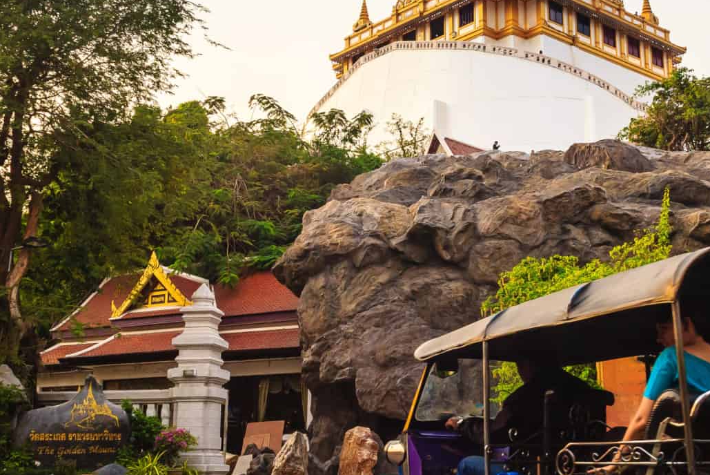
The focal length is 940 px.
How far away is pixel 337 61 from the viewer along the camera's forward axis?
65.7 metres

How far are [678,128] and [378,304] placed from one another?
18693 millimetres

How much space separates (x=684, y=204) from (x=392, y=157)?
21845 mm

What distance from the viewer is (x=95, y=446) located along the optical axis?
1508 centimetres

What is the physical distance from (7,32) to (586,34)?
48.0 metres

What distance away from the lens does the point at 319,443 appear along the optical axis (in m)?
24.4

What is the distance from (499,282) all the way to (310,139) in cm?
2717

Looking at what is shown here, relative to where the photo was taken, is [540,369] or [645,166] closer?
[540,369]

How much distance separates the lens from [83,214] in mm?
17233

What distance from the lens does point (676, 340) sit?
12.5 ft

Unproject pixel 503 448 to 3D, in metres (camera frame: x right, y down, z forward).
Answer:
(0.89, 1.26, 5.59)

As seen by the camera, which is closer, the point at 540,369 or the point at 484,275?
the point at 540,369

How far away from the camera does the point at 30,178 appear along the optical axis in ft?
54.8

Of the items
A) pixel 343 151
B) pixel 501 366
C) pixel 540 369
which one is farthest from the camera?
pixel 343 151

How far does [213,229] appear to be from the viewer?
32.1 m

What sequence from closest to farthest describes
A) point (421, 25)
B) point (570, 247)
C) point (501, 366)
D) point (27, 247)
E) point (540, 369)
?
point (540, 369) → point (501, 366) → point (27, 247) → point (570, 247) → point (421, 25)

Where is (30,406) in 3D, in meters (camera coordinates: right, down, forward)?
(-5.20, 2.70, 15.38)

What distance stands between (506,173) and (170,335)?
10.6 meters

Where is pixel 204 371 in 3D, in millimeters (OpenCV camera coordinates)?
(-2721, 2422, 17268)

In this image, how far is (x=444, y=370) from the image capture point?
576 cm

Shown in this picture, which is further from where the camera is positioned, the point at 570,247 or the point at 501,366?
the point at 570,247

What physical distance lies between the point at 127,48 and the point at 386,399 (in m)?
10.3

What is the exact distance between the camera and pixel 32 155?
16.8 metres
